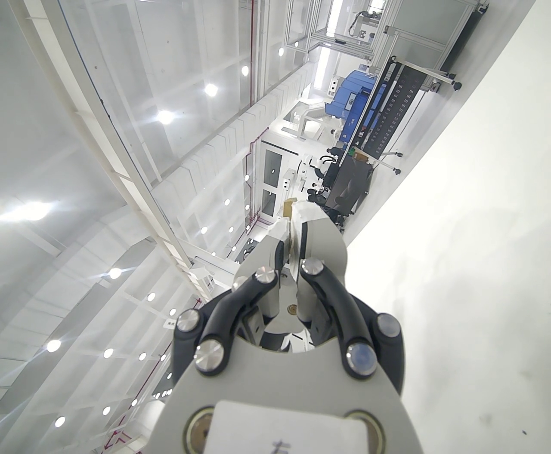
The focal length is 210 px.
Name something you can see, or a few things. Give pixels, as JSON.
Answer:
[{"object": "key", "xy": [289, 207]}]

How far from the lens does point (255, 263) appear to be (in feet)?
0.36

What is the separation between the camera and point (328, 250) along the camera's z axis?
115 millimetres

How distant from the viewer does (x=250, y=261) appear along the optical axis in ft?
0.37

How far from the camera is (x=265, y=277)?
0.10m

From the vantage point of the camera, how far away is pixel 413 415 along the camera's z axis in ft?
0.65
